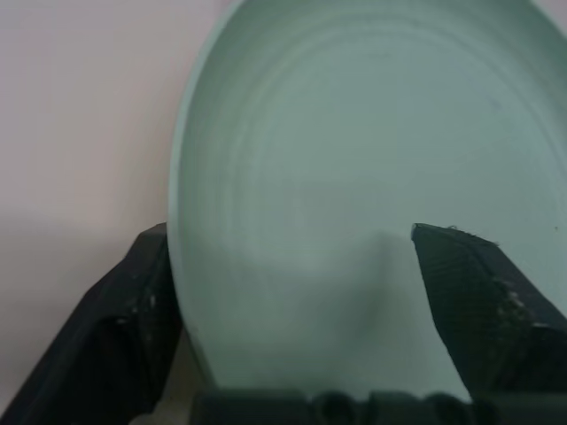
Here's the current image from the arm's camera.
Estimate how far from the lens the point at 174,144 is. In inches, please. Just the number. 3
So is the point at 524,356 further from the camera than 4 inches, would you say? No.
Would you say the point at 524,109 is behind the point at 283,151, depth-wise, from the camera's view? Yes.
Measure the point at 283,151 to the point at 524,109, straight line. In inches, please. Just the number. 5
Is the point at 42,225 farther from the camera than the point at 478,142, or is it the other way around? point at 478,142
Based on this photo, what's the distance between the point at 478,142 and the point at 369,286? In inches, please. Just the number. 3
